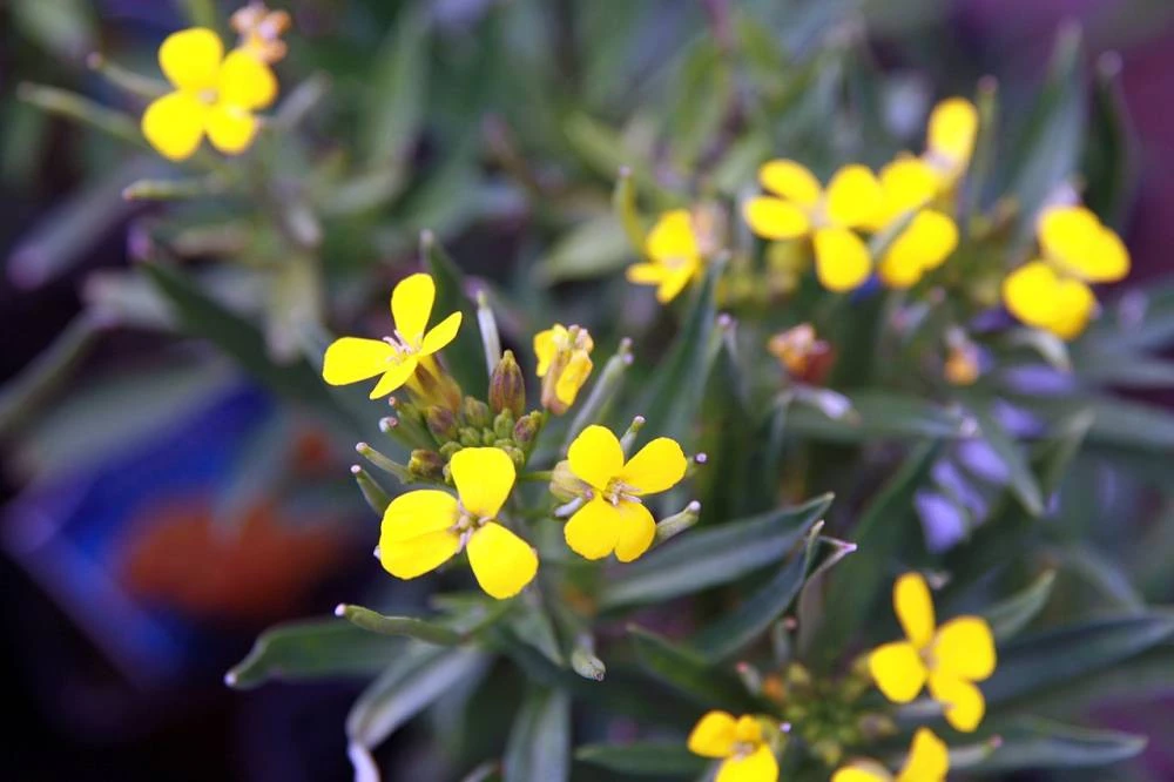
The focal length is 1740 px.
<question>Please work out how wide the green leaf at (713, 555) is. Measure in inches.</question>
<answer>0.3 inches</answer>
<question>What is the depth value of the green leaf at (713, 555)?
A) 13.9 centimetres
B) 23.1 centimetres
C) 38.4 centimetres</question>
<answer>B) 23.1 centimetres</answer>
